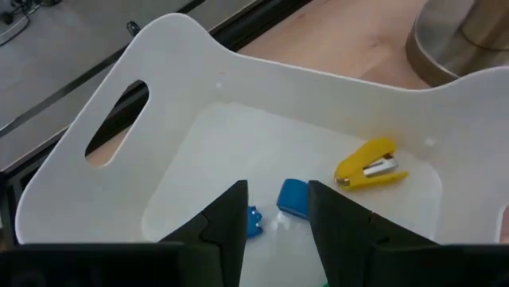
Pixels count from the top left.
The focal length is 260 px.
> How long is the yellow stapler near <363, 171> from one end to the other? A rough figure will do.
Roughly 38 millimetres
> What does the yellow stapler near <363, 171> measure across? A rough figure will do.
Roughly 23 millimetres
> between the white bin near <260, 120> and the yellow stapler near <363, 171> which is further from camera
The white bin
